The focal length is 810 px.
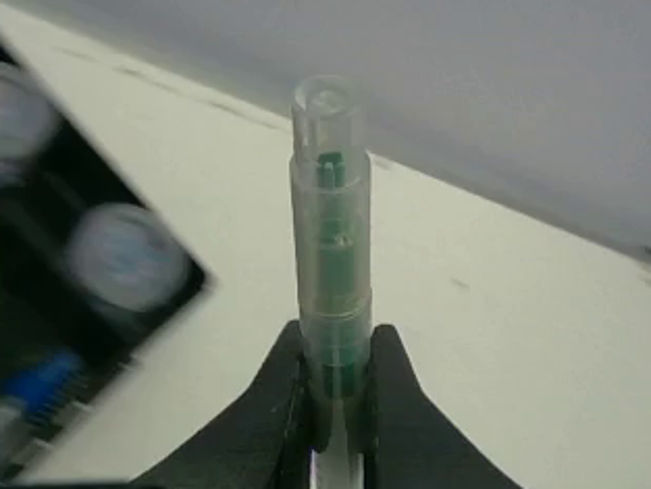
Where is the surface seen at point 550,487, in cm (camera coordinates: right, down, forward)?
(18.4, 19.9, 64.9)

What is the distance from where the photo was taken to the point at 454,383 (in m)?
0.64

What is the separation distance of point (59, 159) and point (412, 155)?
36.1 cm

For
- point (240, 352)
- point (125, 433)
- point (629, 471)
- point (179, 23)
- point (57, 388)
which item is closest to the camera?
point (57, 388)

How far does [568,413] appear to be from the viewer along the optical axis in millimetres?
707

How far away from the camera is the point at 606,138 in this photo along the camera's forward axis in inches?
29.86

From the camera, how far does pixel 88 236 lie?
0.45 meters

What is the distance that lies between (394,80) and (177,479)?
62.1 cm

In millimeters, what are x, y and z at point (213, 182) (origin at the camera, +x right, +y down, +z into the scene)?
(-79, -44, 589)

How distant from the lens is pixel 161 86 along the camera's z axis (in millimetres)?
603

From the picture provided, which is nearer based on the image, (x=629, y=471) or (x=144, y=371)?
(x=144, y=371)

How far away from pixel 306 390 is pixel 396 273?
541 mm

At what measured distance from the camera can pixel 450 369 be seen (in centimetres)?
64.4

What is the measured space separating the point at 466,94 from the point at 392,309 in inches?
7.96

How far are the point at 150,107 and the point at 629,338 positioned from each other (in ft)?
1.76

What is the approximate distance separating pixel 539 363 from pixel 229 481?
667 mm

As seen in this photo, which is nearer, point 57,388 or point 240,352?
point 57,388

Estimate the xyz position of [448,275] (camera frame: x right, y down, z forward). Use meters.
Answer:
(0.107, 0.027, 0.696)

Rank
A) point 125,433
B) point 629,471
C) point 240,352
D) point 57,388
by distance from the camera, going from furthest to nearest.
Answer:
point 629,471 → point 240,352 → point 125,433 → point 57,388

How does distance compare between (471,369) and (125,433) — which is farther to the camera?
(471,369)

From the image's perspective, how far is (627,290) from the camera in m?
0.86

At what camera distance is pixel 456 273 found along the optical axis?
27.69 inches

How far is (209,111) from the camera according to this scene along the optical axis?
619 millimetres
